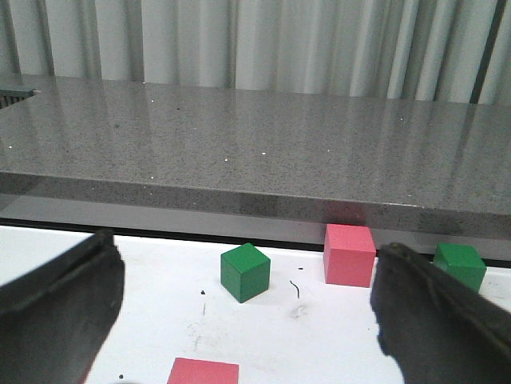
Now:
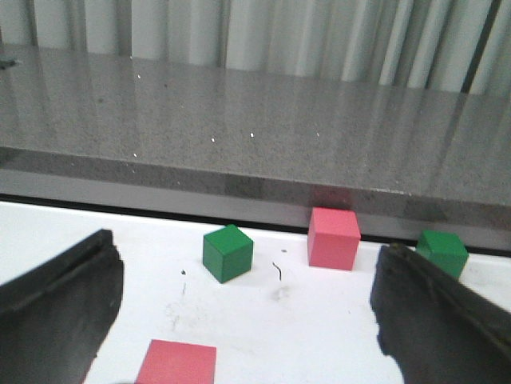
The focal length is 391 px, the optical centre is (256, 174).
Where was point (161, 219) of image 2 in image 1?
[179, 240]
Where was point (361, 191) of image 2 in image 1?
[374, 206]
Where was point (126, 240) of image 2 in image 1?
[146, 261]
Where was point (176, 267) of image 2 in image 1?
[195, 287]
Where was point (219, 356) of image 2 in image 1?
[241, 374]
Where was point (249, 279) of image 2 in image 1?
[267, 298]
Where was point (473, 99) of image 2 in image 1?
[482, 110]
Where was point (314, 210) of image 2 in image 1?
[328, 226]
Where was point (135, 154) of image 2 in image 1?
[152, 177]
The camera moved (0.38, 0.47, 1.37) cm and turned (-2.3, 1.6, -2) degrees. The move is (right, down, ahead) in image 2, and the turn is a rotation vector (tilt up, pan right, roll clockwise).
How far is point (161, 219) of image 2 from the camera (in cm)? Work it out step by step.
In image 1: (179, 240)
Lens distortion: small
With the camera's turn undone = (179, 240) rotated by (2.3, -1.6, 2) degrees = (166, 221)
Disparity in x = 166 - 161 = 5 px, too small to triangulate
Depth ≈ 60.3 cm
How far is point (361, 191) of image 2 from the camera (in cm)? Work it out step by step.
In image 1: (374, 206)
Lens distortion: small
With the camera's turn undone = (374, 206) rotated by (2.3, -1.6, 2) degrees = (361, 194)
Disparity in y = 194 - 191 = 3 px, too small to triangulate
Depth ≈ 55.7 cm
